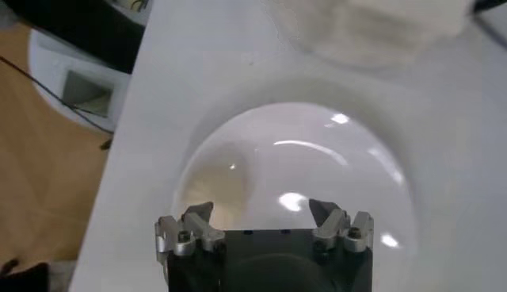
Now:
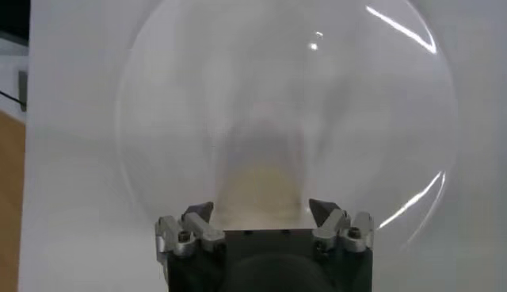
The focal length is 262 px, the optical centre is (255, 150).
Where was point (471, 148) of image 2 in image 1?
[422, 275]
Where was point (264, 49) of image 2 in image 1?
[290, 167]
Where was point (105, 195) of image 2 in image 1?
[147, 244]
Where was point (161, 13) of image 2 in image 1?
[223, 129]
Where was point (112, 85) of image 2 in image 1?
[172, 163]
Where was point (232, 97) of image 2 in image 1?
[258, 196]
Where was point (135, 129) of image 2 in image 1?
[182, 204]
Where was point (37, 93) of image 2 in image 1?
[115, 155]
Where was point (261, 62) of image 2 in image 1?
[286, 175]
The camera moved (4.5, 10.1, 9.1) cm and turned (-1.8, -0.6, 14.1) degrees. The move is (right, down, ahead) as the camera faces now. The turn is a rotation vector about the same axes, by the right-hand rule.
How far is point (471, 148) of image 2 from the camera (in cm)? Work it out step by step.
Same point in image 1: (422, 275)
Lens distortion: small
With the camera's turn undone = (422, 275) rotated by (1.8, 0.6, -14.1) degrees = (448, 222)
Disparity in y = 222 - 148 = 74 px
Pixels from centre = 222 - 150 = 72 px
Depth = (focal length * move down - pixels from centre * move ahead) / disparity = (262 * 10.1 - 72 * 9.1) / 74 = (2646.2 - 655.2) / 74 = 1991 / 74 = 26.9 cm
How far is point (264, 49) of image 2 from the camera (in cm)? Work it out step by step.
Same point in image 1: (290, 167)
Lens distortion: small
With the camera's turn undone = (290, 167) rotated by (1.8, 0.6, -14.1) degrees = (295, 149)
Disparity in y = 149 - 49 = 100 px
Pixels from centre = 149 - 150 = -1 px
Depth = (focal length * move down - pixels from centre * move ahead) / disparity = (262 * 10.1 - (-1) * 9.1) / 100 = (2646.2 - (-9.1)) / 100 = 2655.3 / 100 = 26.6 cm
